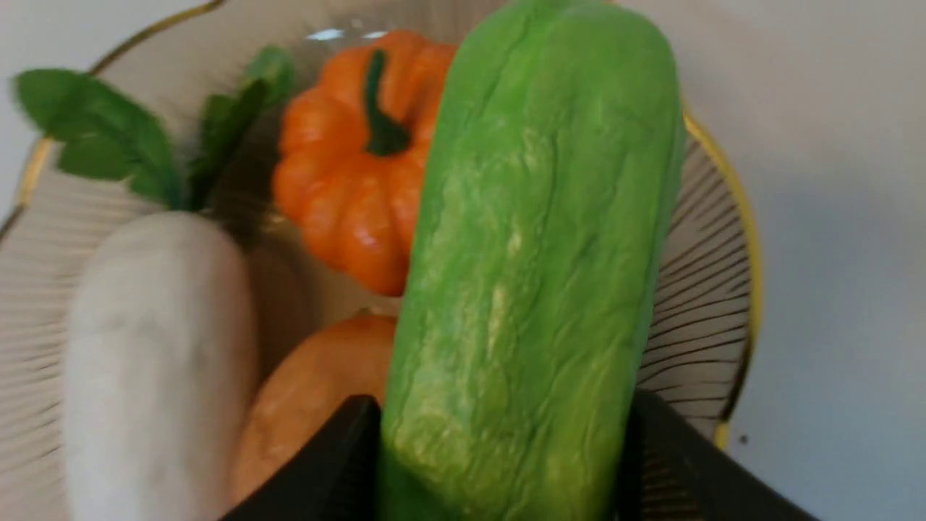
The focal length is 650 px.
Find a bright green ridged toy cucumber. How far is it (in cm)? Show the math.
Pixel: (535, 254)
Edges: (413, 246), (653, 290)
Size in the image = sqrt((653 - 413)^2 + (290 - 246)^2) = 244 px
Actual size ≈ 3.8 cm
Distance from the camera = focal length * actual size / size in the image = 650 * 3.8 / 244 = 10.1 cm
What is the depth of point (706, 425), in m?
0.179
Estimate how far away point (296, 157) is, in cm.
20.1
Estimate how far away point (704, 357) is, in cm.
18.5
